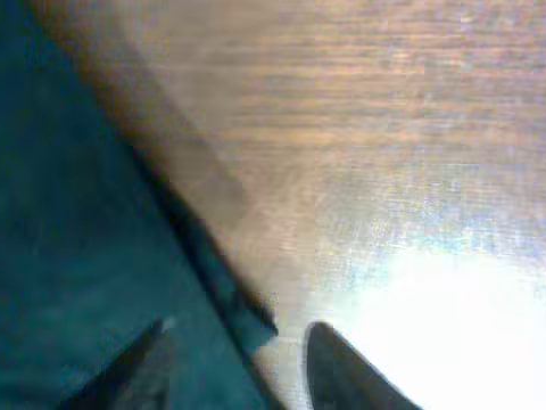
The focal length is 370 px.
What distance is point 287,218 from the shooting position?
0.135 meters

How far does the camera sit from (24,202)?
14.6 cm

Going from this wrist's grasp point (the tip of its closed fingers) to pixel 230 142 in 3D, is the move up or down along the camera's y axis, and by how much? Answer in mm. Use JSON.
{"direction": "up", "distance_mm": 57}

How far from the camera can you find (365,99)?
0.414ft

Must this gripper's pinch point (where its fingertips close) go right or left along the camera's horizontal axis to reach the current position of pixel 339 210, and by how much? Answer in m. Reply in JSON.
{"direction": "right", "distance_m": 0.032}

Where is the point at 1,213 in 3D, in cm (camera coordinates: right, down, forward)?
(-11.7, 0.4, 14.8)

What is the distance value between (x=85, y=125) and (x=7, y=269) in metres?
0.074

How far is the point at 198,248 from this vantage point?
0.136 meters

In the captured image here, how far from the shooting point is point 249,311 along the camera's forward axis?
13.8 cm

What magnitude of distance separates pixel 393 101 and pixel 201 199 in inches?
2.92

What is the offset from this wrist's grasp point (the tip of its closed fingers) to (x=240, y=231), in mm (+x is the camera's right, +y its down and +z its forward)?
(-3, -25, 42)

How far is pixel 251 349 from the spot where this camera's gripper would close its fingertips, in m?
0.050

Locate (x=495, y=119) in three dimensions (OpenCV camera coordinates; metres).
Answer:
(0.070, -0.027, 0.124)

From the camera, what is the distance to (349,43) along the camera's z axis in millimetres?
124

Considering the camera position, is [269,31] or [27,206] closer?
[269,31]

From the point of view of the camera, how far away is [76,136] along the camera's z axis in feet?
0.452

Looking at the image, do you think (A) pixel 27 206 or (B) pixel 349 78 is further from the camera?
(A) pixel 27 206

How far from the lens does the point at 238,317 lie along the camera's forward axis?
0.452ft

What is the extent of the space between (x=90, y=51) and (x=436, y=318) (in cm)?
15.9

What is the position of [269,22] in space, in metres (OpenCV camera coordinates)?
(-0.002, -0.062, 0.125)

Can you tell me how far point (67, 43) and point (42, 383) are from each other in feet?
0.471

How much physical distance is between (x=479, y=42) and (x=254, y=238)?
9.7 centimetres

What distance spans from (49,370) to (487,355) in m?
0.174

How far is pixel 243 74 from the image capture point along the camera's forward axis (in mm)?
128
